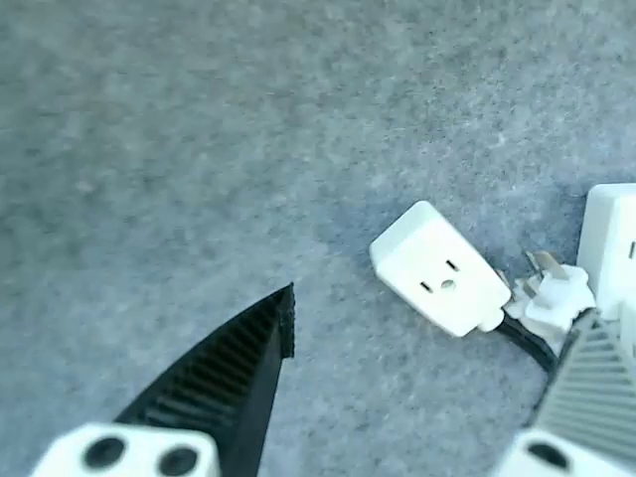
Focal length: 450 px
- point (244, 263) z-depth: 18.4 cm
- distance from camera to point (126, 47): 16.7 cm
- point (17, 16) observed depth: 16.7 cm
- point (560, 49) z distance from camera: 15.6 cm
- measured depth of point (367, 453): 20.2 cm
